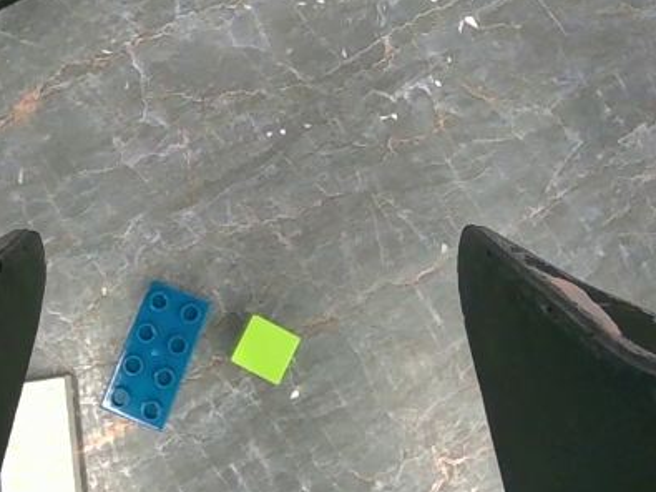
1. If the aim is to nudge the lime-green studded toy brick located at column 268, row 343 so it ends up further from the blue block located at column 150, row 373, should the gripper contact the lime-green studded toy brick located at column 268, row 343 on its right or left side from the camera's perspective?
left
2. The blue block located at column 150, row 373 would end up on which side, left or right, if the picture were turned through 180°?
right
